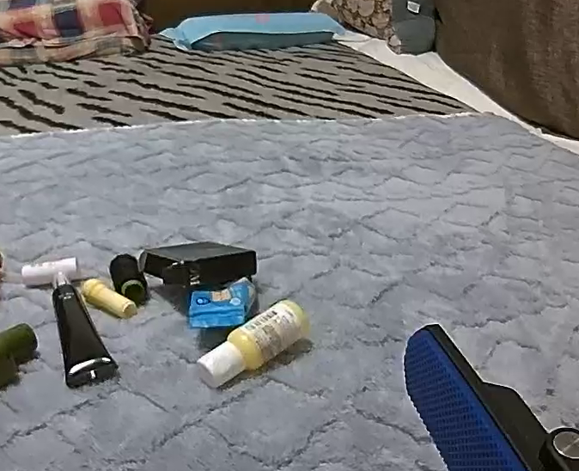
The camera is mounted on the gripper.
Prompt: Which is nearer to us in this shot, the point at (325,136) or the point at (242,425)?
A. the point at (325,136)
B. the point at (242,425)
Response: B.

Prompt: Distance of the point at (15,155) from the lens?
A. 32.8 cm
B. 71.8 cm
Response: B.

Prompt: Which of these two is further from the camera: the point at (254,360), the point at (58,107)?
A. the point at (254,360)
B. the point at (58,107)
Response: B.

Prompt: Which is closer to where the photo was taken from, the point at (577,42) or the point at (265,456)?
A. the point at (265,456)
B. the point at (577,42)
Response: A.

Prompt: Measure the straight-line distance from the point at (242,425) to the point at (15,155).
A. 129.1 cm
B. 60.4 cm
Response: B.

